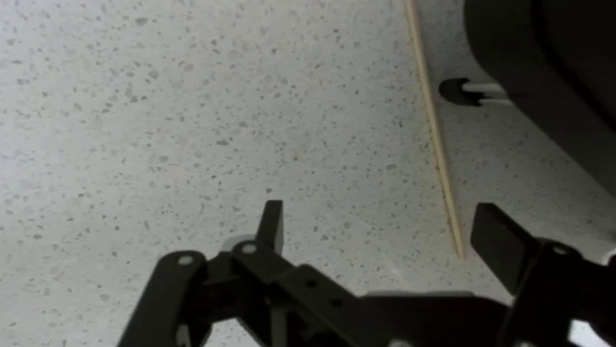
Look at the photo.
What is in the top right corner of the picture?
It is part of a large dark object with a rounded corner.

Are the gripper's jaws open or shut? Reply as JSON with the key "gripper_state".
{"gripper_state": "open"}

I want to know how far the thin light wooden chopstick at x=434, y=129 is from the camera. [millimeters]
200 mm.

The point at x=459, y=91 vs the spot at pixel x=358, y=315: is the first one farther from the camera? True or false?
True.

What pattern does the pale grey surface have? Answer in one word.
Speckled

